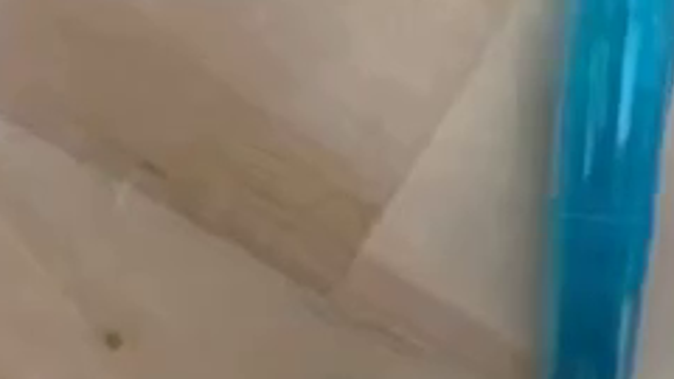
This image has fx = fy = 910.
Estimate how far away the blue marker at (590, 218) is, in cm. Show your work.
True size ≈ 1.2 cm
Endpoints: (546, 214), (655, 224)
Size in pixels = √((655 - 546)² + (224 - 214)²) = 109 px
Distance from the camera = focal length · true size / size in pixels = 910 · 1.2 / 109 = 10.0 cm
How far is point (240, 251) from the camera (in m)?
0.096
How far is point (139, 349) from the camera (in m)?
0.096
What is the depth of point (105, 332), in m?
0.095
